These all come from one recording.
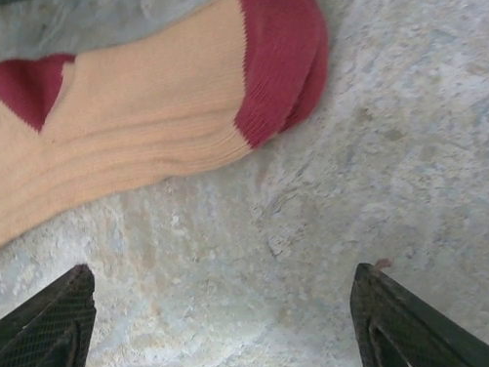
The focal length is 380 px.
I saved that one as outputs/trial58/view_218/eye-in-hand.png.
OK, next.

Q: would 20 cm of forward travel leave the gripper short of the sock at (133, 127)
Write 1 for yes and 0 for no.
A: 0
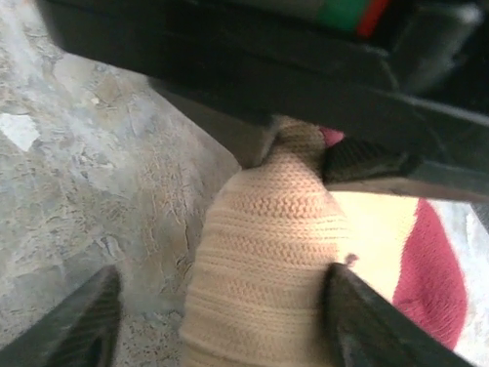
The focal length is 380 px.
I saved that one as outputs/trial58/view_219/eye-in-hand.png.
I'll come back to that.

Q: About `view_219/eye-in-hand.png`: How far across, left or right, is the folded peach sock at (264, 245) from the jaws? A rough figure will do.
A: 1 cm right, more or less.
